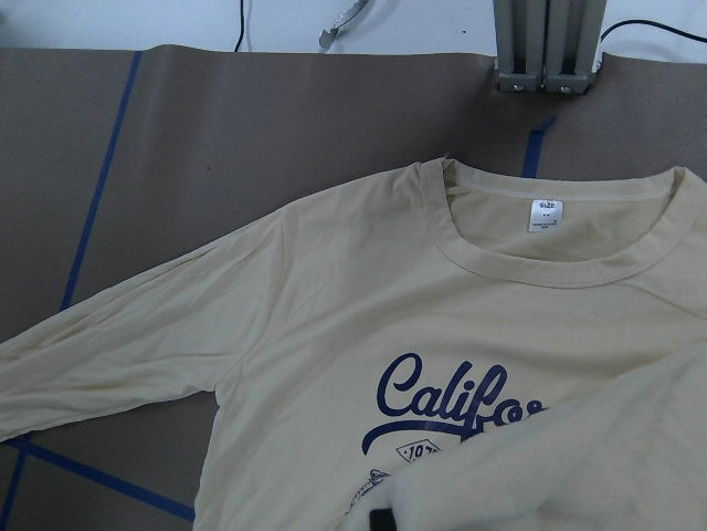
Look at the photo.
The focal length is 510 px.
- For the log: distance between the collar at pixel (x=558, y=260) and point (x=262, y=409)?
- Roughly 9.8 in
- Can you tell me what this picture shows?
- A cream long-sleeved garment with dark blue lettering is spread out on a brown surface marked with blue tape, with a pale blurry shape covering part of it.
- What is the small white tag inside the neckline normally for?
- It tells people the size of the garment.
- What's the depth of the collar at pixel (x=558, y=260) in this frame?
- Roughly 14.0 in
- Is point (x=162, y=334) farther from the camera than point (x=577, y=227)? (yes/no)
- Yes
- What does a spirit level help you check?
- Whether a surface is level or upright
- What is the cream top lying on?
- A brown surface with blue tape lines
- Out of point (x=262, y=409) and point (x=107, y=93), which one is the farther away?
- Point (x=107, y=93)
